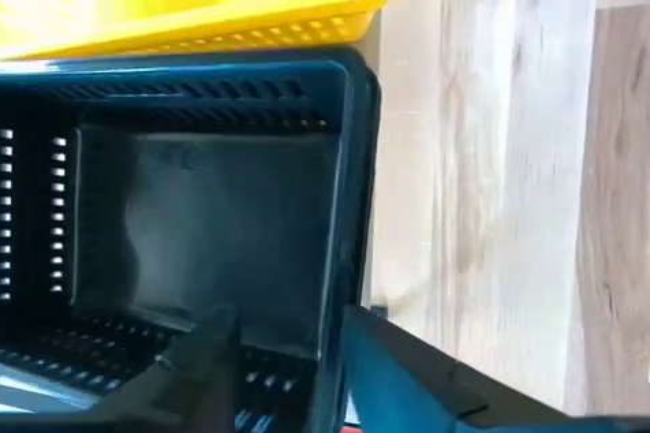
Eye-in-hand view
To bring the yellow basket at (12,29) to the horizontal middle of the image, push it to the right.
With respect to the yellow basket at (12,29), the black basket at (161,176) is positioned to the right in the frame.
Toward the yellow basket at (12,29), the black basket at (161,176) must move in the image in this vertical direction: up.
